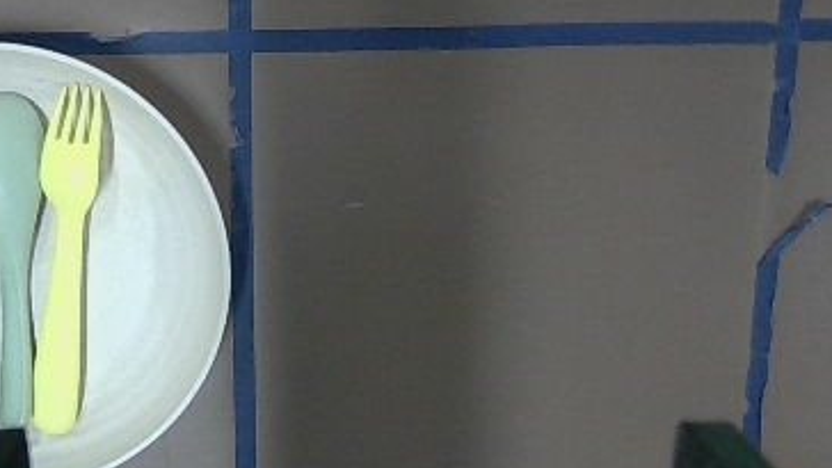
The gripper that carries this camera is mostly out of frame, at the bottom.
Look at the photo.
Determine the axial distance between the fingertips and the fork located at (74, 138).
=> That'd be 29.5cm.
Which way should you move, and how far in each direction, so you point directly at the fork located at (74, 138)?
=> Approximately 10.2cm left and 0.1cm up.
